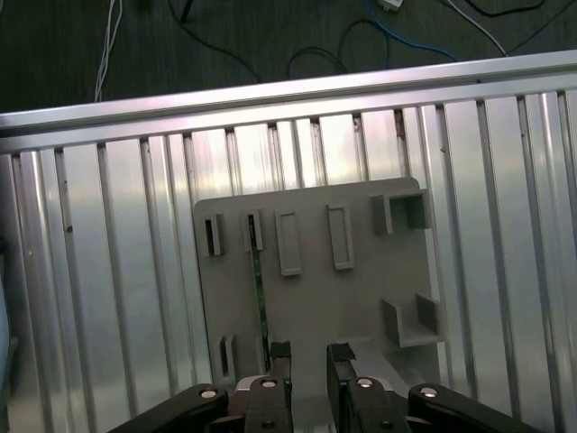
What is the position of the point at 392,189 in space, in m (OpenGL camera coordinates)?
(0.096, 0.029, -0.325)

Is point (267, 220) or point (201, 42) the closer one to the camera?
point (267, 220)

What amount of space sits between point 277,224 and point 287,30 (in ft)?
3.48

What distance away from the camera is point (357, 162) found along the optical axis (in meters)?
0.33

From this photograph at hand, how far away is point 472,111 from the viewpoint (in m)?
0.33

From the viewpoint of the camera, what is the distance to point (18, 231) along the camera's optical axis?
32.2cm

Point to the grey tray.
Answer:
[361, 302]

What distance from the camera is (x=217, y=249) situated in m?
0.30

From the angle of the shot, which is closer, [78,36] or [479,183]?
[479,183]

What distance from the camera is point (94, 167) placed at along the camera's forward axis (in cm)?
32.7

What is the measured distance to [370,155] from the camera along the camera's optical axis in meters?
0.33

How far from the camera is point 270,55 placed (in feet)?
3.82

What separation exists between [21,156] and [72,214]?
71 mm

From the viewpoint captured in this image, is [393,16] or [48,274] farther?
[393,16]

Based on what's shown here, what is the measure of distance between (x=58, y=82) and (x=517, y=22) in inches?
61.19

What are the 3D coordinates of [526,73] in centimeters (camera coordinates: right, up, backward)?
(22.9, 14.2, -33.7)

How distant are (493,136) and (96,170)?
37.3 centimetres

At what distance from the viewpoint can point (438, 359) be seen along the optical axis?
33.2 cm
